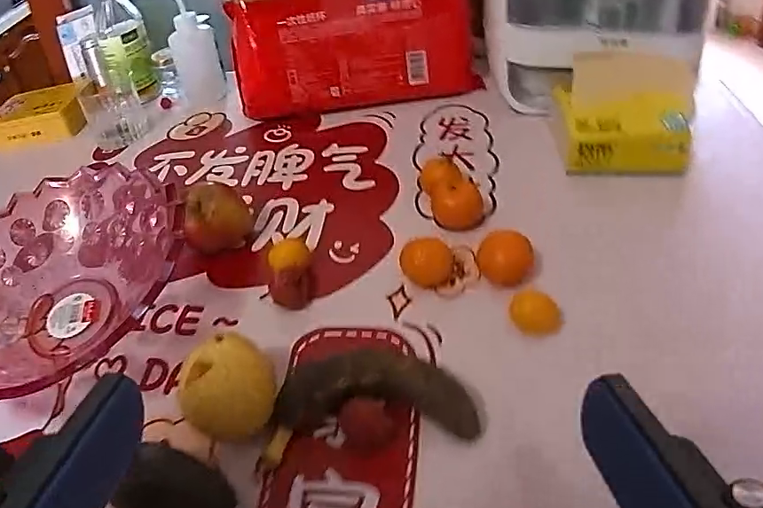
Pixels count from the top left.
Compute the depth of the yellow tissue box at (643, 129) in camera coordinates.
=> 18.4in
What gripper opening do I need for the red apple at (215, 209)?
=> 2.4in
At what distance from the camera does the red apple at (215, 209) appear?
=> 17.9in
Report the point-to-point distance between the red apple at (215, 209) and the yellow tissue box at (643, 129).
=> 16.0in
